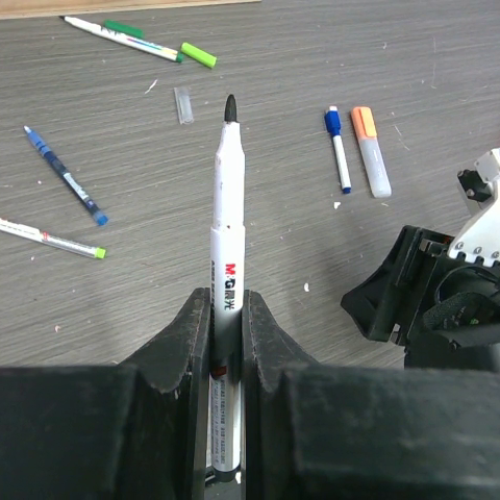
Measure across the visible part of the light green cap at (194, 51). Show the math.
True size ≈ 4.3 cm
Endpoints: (181, 45), (215, 63)
Apparent size = √((215 − 181)² + (63 − 45)²) = 38 px
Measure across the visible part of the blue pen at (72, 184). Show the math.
True size ≈ 12.0 cm
Endpoints: (24, 126), (104, 223)
Apparent size = √((104 − 24)² + (223 − 126)²) = 126 px
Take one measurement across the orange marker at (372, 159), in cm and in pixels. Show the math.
True size ≈ 11.5 cm
Endpoints: (359, 107), (382, 197)
Apparent size = √((382 − 359)² + (197 − 107)²) = 93 px
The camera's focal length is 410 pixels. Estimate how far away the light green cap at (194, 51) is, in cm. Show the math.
Depth = focal length × true size / apparent size = 410 × 4.3 / 38 = 46.4 cm
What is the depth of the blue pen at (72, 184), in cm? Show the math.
Depth = focal length × true size / apparent size = 410 × 12.0 / 126 = 39.0 cm
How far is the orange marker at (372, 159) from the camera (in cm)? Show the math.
Depth = focal length × true size / apparent size = 410 × 11.5 / 93 = 50.7 cm
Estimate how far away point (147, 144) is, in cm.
41.6
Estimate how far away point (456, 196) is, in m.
0.516
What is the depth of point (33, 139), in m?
0.378
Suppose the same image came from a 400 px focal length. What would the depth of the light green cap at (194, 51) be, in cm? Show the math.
Depth = focal length × true size / apparent size = 400 × 4.3 / 38 = 45.3 cm
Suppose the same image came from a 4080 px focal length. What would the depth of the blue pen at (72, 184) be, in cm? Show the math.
Depth = focal length × true size / apparent size = 4080 × 12.0 / 126 = 388.6 cm
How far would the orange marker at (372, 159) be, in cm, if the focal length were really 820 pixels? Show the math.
Depth = focal length × true size / apparent size = 820 × 11.5 / 93 = 101.4 cm
